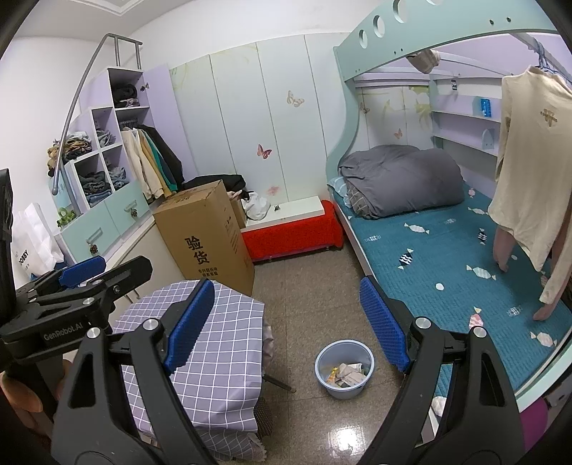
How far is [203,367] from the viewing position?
16.43 inches

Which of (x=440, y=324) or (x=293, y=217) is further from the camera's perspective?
(x=293, y=217)

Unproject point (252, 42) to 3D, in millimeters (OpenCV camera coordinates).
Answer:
(-286, -1441, 1345)

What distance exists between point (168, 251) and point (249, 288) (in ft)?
2.142

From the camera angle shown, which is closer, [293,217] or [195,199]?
[195,199]

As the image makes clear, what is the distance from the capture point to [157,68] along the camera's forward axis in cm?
129.8

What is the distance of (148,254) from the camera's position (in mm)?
1155

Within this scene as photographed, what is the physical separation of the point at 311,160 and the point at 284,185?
1.054 ft

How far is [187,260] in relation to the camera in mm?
1400

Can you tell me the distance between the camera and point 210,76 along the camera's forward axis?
1.458 metres

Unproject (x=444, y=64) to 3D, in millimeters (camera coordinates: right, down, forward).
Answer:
(1249, -1243, 1072)

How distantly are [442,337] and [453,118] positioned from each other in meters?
2.091

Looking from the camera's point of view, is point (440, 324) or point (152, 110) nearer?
point (440, 324)

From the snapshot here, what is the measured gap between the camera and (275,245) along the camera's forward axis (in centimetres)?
176.9

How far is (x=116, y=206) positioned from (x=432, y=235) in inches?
72.88

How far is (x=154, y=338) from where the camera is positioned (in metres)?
0.065

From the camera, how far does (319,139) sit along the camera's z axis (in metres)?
1.754

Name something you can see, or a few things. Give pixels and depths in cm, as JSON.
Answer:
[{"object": "speckled floor", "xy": [306, 304], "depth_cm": 141.0}]
